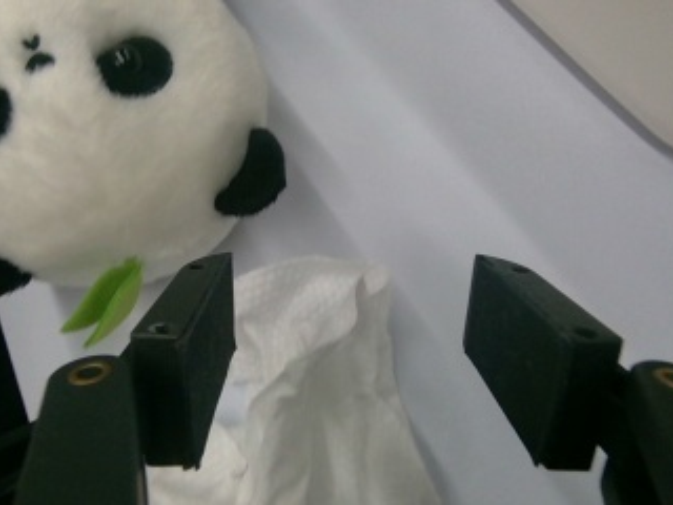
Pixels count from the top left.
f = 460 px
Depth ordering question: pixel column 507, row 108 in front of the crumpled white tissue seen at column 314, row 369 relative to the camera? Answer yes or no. No
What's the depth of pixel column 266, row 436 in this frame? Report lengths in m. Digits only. 0.159
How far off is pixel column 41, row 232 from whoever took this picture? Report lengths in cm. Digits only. 15.1
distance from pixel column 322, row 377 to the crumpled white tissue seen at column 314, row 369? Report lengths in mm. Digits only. 5
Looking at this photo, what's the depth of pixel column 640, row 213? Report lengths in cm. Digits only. 21.8
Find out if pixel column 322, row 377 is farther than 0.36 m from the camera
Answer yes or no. No
